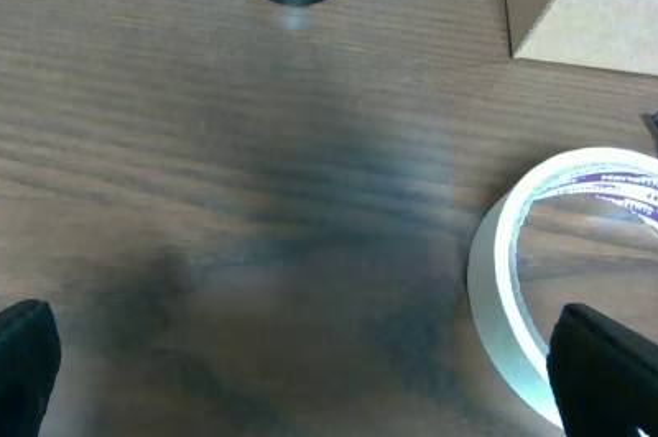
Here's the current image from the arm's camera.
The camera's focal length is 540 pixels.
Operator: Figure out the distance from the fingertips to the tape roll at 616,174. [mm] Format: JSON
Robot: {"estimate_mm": 141}
